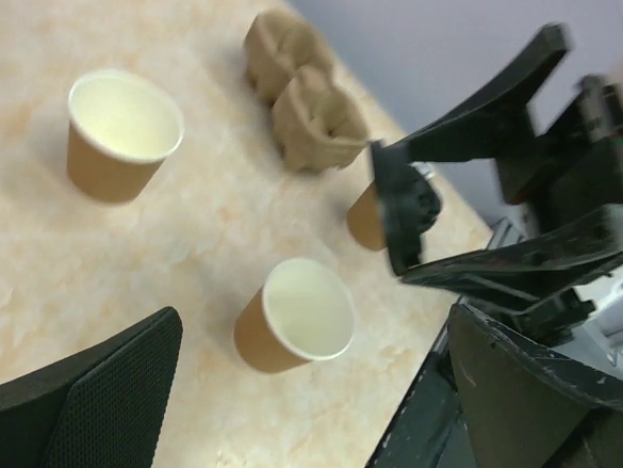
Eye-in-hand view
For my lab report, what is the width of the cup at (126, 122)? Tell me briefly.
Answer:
That'd be about 84 millimeters.
